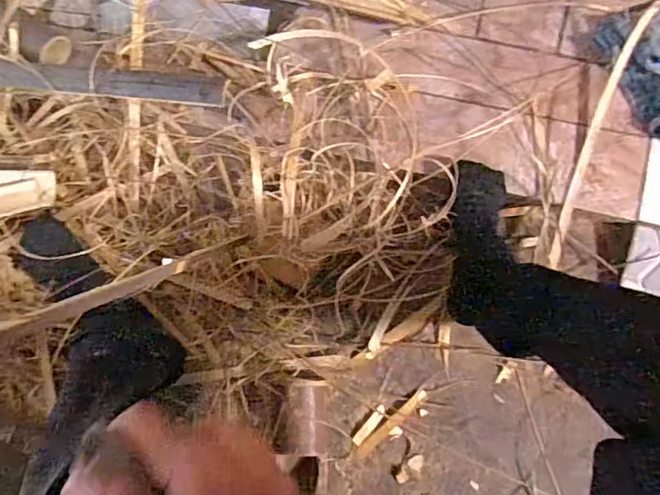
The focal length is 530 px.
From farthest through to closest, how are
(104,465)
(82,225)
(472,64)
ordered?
1. (472,64)
2. (82,225)
3. (104,465)

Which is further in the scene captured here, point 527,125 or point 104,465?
point 527,125

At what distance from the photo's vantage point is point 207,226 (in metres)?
0.80

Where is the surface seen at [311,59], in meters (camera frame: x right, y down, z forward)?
(-0.032, -0.310, 0.851)

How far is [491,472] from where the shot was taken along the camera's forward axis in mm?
815

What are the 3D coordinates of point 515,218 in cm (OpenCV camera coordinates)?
(27.2, -4.7, 84.3)

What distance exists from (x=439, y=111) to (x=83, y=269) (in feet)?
1.94

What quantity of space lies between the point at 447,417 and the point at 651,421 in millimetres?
330

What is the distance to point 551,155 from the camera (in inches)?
32.16

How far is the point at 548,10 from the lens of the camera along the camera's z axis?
0.85 meters

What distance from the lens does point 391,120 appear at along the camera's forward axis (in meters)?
0.81

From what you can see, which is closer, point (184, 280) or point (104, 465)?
point (104, 465)

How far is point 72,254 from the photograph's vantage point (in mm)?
746

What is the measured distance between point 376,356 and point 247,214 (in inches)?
11.39

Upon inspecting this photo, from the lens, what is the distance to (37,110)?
0.82 m

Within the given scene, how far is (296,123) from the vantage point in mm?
776

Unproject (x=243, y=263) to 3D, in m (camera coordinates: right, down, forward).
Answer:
(-0.134, 0.024, 0.794)

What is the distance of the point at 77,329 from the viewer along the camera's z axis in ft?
2.38

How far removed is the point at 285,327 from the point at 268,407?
11.9 cm

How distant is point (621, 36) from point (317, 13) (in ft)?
1.46

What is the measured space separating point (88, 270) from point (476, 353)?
587mm

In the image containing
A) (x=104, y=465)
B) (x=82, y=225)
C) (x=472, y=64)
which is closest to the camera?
(x=104, y=465)
